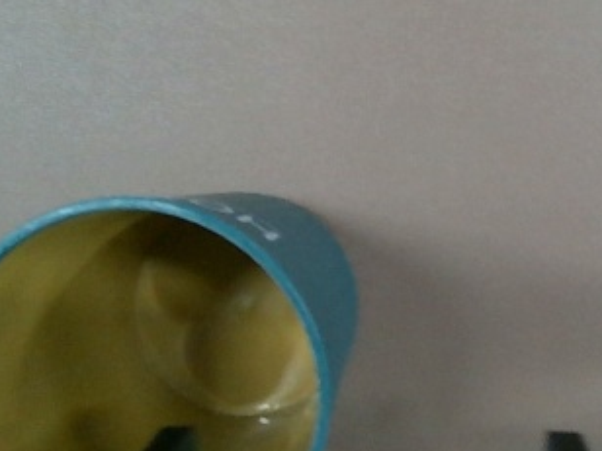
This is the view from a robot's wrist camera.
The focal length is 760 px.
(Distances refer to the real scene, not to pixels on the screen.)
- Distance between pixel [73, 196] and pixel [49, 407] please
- approx. 79 millimetres
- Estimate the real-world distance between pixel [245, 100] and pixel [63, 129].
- approx. 61 millimetres
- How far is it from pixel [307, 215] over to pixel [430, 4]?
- approx. 79 millimetres
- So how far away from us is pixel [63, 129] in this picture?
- approx. 263 millimetres
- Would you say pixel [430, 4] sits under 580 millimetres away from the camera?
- yes
